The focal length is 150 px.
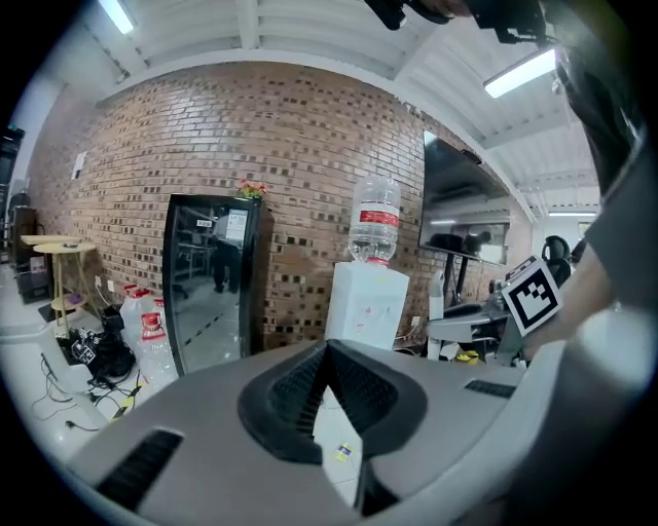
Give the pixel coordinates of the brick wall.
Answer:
(207, 135)

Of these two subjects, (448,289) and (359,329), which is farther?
(448,289)

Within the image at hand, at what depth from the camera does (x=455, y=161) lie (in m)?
0.764

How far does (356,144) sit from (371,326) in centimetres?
123.3

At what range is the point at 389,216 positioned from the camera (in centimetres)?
70.2

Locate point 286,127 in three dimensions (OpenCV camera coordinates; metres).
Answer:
(-0.303, -0.931, 0.867)

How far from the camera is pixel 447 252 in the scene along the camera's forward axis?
0.805m

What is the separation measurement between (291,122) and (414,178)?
1074 millimetres

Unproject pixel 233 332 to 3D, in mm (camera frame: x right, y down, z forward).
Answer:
(-383, 286, 532)

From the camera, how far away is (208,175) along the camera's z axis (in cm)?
78.9

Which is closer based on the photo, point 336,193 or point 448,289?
point 336,193

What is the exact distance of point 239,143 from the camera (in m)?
0.808

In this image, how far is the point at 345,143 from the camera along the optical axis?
3.215 ft

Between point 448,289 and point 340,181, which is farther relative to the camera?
point 448,289

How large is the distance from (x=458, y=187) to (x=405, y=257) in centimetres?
64.6

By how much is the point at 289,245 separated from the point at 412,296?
44.17 inches

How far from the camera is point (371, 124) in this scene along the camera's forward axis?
100.8 cm

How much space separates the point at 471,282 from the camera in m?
1.531
